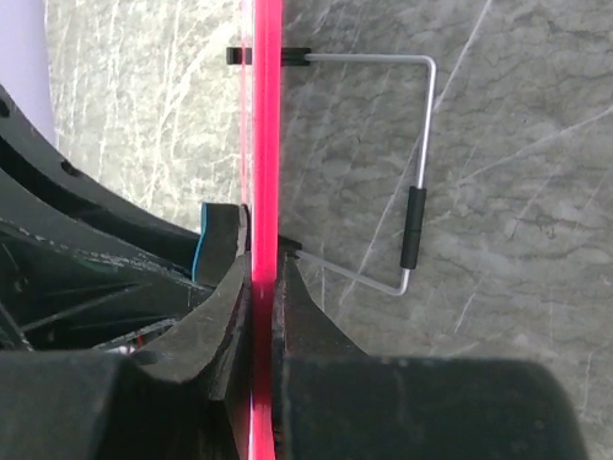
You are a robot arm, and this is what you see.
> For this image, determine the depth of the surface at <63, 442>.
30 mm.
> Which has the larger depth value, the surface at <265, 96> or the surface at <589, 445>?
The surface at <589, 445>.
> What depth does the camera see the surface at <398, 19> at?
291 mm.
> Looking at this photo, is the surface at <284, 343> or the surface at <363, 242> farther from where the picture was taken?
The surface at <363, 242>.
> need distance the surface at <284, 343> to the surface at <265, 96>
55 mm.
> Looking at this photo, what's the depth of the surface at <601, 408>?
256 mm.
